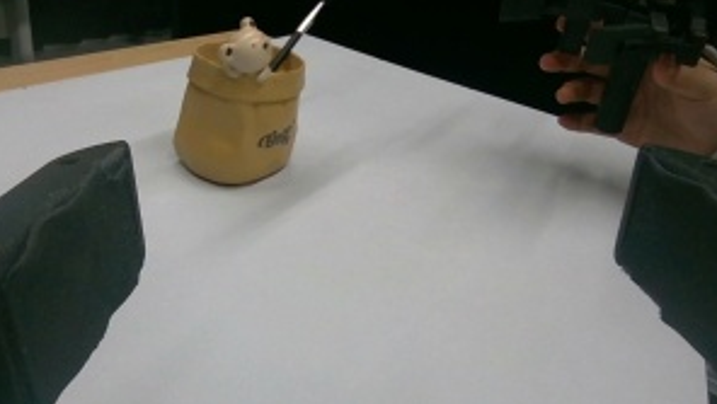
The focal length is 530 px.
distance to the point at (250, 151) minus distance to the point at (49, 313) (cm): 27.6
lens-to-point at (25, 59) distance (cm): 176.6
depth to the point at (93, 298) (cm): 7.0
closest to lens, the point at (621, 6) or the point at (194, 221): point at (194, 221)
